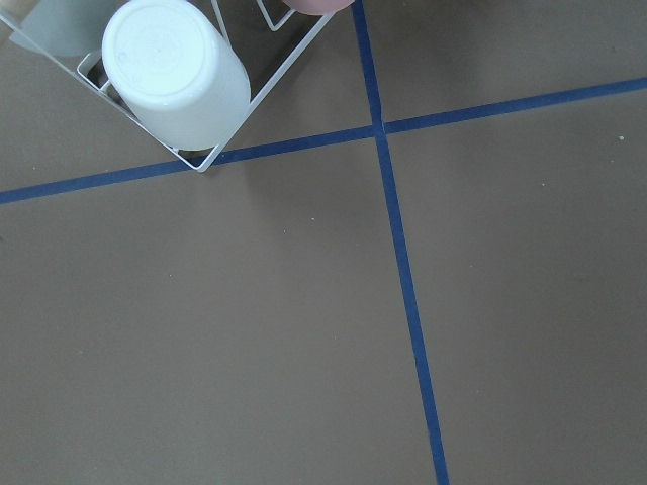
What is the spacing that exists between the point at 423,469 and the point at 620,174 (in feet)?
0.968

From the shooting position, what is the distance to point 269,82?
1.267ft

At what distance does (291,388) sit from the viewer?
0.390 meters

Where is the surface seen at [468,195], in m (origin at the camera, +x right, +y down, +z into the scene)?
(0.120, -0.041, 0.392)

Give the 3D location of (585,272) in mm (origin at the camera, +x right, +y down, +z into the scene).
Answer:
(217, 22, 390)

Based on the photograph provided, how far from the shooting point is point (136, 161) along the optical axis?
1.291ft

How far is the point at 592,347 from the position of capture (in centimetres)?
38.9

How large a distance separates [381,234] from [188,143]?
17.3cm

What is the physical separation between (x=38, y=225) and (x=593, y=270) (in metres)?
0.464

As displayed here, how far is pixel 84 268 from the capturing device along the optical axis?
39.2cm

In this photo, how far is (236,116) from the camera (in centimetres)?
29.4

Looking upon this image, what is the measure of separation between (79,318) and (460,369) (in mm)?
319

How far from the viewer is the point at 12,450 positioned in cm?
38.9

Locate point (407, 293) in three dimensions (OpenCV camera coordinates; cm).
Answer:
(7.0, 4.0, 39.1)

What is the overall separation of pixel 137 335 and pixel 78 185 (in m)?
0.136

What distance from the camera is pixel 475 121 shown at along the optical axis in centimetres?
39.3

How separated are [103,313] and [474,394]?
12.40 inches

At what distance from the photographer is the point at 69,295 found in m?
0.391
